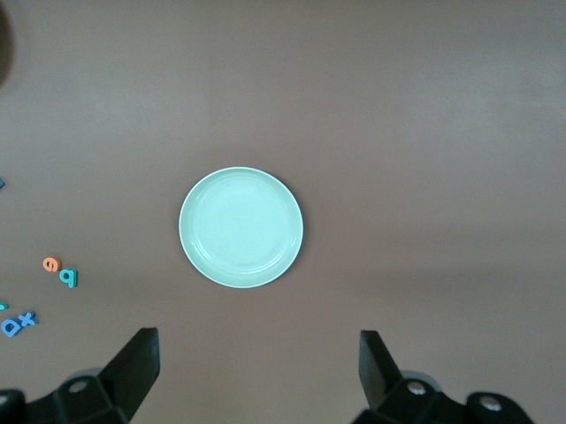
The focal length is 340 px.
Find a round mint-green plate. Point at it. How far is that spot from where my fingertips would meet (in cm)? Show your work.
Where the fingertips would meet: at (262, 337), depth ≈ 16.4 cm
Round mint-green plate: at (240, 220), depth ≈ 56.1 cm
Forward = object depth − fingertip depth = 56.1 − 16.4 = 39.7 cm
Right of the fingertips ≈ -6.2 cm
Down from the fingertips ≈ -4.8 cm
Distance = √(forward² + right² + down²) = √(39.7² + (-6.2)² + (-4.8)²) = 40.5 cm
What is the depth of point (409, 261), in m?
0.569
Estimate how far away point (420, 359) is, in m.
0.597
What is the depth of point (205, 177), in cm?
53.3
